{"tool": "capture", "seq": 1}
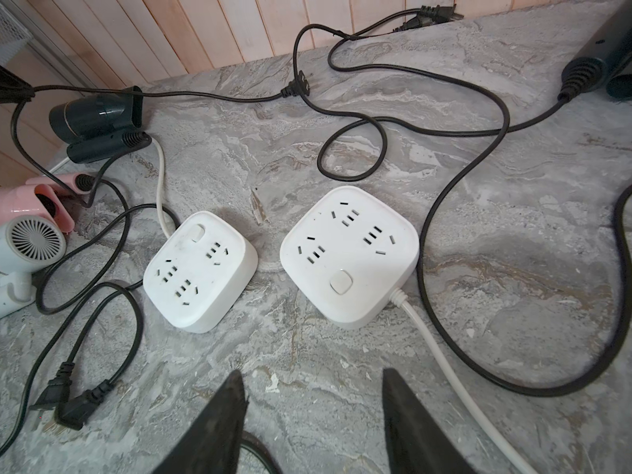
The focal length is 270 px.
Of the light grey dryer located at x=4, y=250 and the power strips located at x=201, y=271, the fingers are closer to the power strips.
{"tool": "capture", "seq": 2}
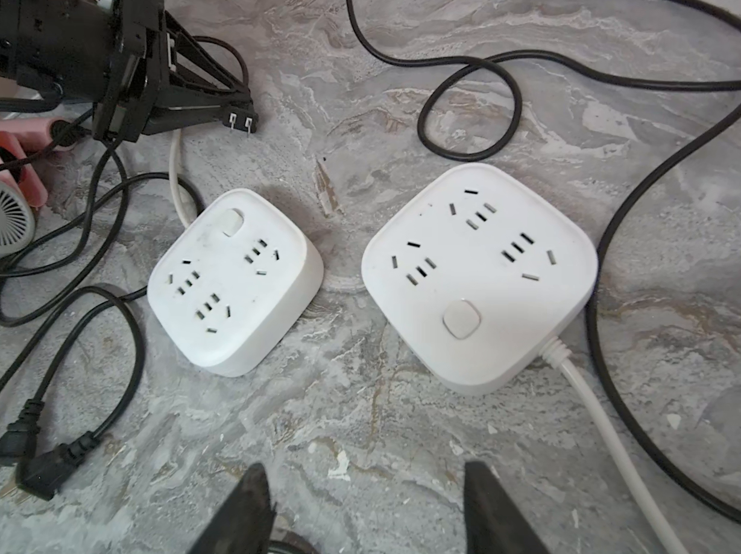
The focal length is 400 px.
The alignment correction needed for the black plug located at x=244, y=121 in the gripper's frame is 10.5 centimetres to the left and 3.1 centimetres up.
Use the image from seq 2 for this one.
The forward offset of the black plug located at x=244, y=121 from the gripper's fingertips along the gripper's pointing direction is 28.0 centimetres.
